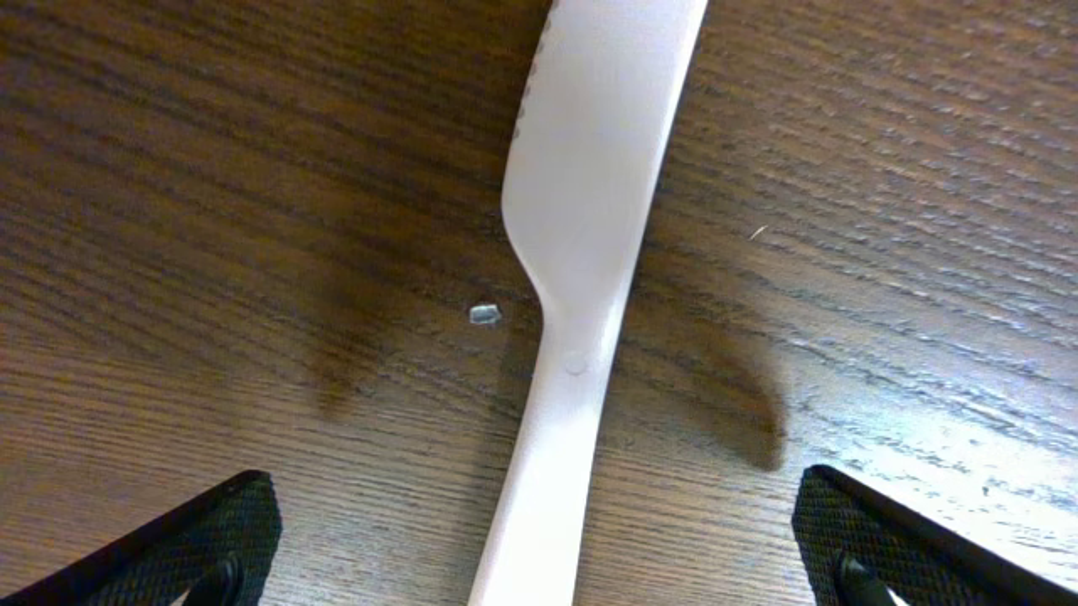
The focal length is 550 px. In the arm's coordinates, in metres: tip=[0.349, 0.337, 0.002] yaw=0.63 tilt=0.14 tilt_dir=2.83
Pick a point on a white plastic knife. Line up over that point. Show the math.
White plastic knife: at (615, 44)
Where the gripper would land: (537, 478)
Error right in the picture ≈ 0.011 m
Error up in the picture ≈ 0.073 m
Picture right, in the arm's axes = (cos(yaw), sin(yaw)) = (cos(0.63), sin(0.63)) = (0.808, 0.589)
Picture up, in the arm's axes = (-sin(yaw), cos(yaw)) = (-0.589, 0.808)
Move = error right · picture right + error up · picture up = 0.011 · (0.808, 0.589) + 0.073 · (-0.589, 0.808) = (-0.034, 0.065) m
Goal = tip + move = (0.349, 0.337) + (-0.034, 0.065) = (0.315, 0.402) m
Length of the move = √((-0.034)² + 0.065²) = 0.073 m
Lined up before the move (within 0.02 m)? 0.073 ≥ 0.02, so no
